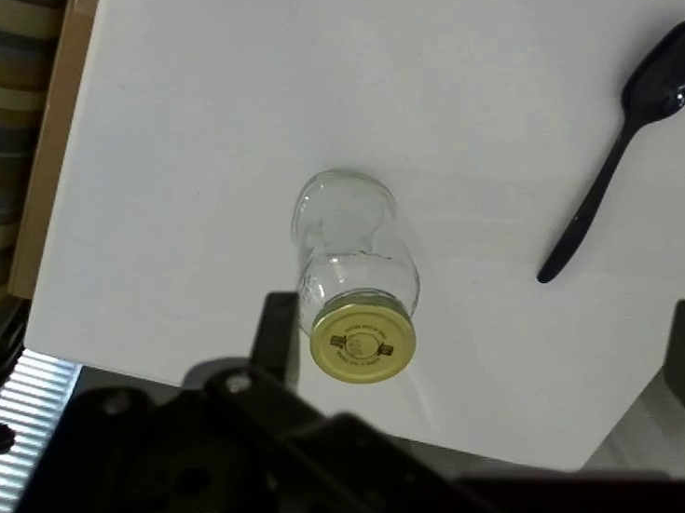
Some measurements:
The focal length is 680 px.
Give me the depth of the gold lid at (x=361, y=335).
approximately 41.3 centimetres
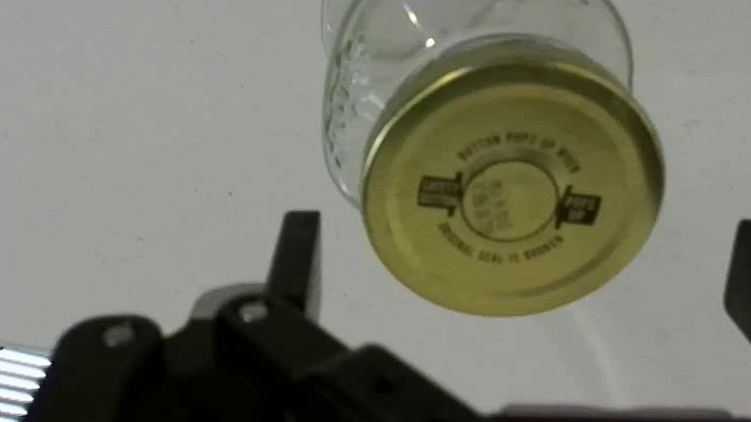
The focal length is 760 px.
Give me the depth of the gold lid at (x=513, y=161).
approximately 15.2 centimetres
